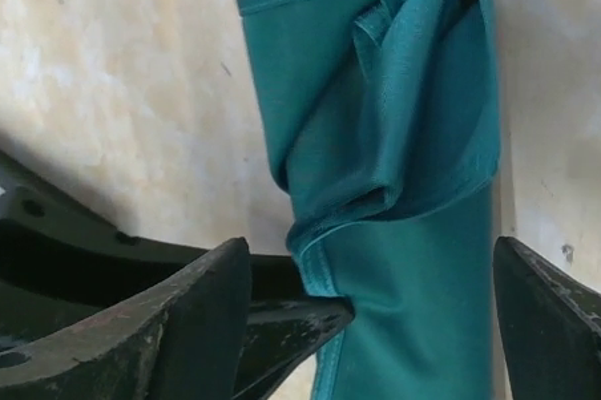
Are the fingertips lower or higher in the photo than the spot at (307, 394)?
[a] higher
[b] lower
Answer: [a] higher
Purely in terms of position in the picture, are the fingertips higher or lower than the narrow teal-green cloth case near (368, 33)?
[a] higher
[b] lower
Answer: [b] lower
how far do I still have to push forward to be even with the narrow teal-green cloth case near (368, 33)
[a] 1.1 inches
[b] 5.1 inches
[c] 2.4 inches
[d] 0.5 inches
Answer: [c] 2.4 inches
